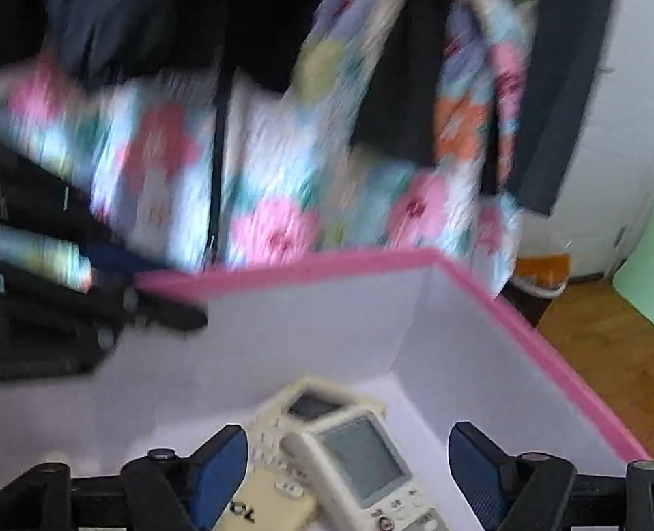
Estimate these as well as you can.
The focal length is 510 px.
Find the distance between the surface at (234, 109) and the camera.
76.3 centimetres
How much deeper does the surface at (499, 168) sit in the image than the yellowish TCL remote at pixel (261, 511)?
79.9 centimetres
